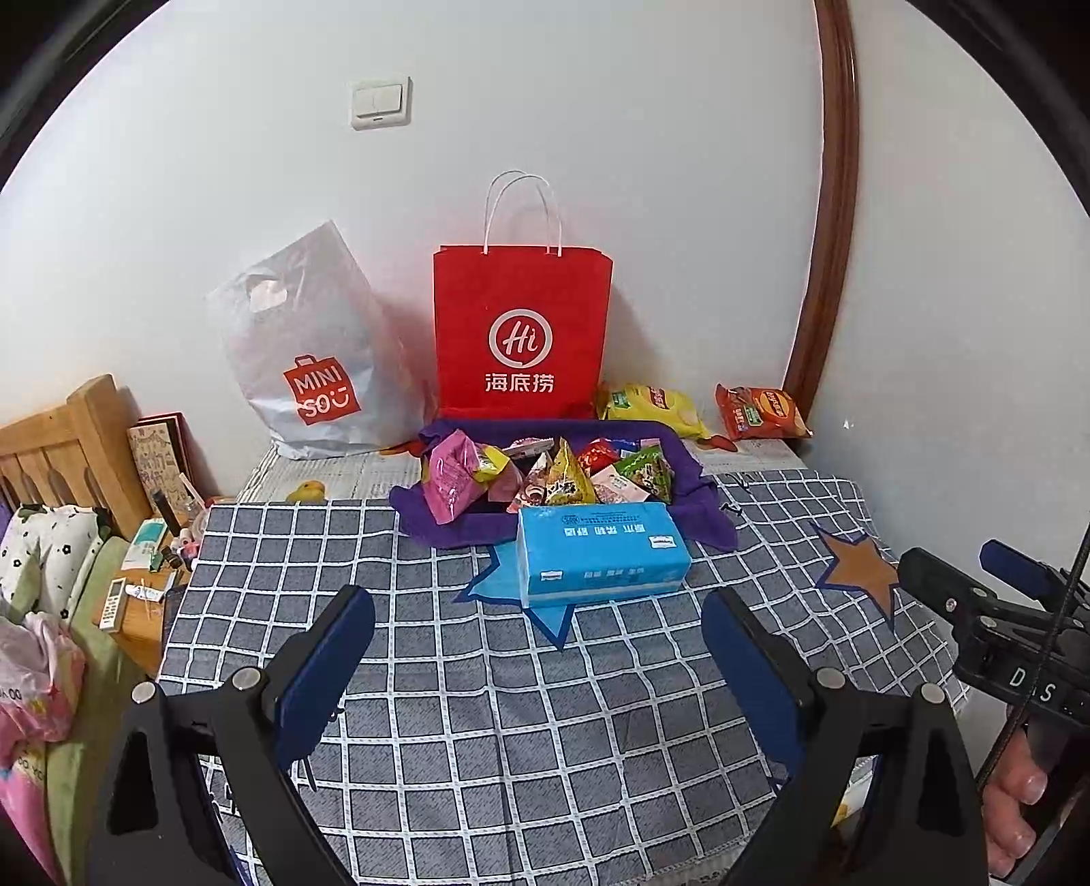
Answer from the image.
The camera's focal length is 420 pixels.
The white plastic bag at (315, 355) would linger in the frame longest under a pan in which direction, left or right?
Left.
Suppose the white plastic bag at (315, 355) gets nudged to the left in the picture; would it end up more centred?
No.
